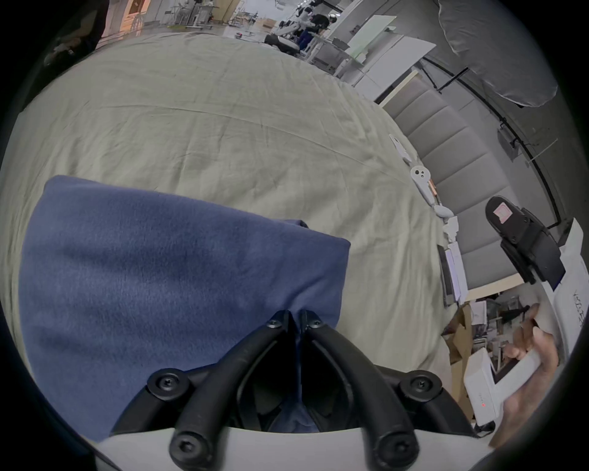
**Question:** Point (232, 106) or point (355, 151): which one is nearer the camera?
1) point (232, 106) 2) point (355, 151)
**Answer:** 1) point (232, 106)

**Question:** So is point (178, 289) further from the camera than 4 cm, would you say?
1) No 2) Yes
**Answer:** 2) Yes

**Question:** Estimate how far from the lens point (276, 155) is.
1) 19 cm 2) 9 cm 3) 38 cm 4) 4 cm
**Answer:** 1) 19 cm

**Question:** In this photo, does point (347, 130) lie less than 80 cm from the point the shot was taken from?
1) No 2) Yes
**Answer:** 2) Yes

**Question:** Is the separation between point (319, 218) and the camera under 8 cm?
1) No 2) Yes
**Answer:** 1) No

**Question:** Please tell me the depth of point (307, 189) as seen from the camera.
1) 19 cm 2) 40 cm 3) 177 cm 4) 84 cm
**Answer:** 1) 19 cm

